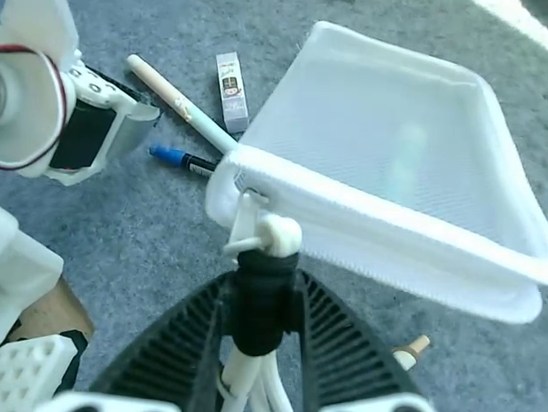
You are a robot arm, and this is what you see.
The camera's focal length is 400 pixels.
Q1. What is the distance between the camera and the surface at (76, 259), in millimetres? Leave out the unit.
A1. 246

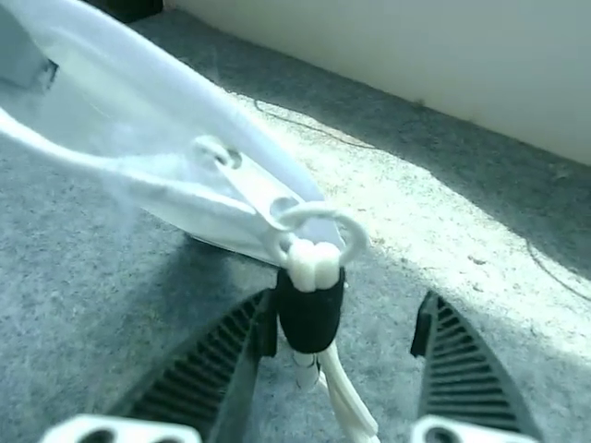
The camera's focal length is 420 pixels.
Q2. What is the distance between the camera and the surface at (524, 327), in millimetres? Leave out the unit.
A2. 268

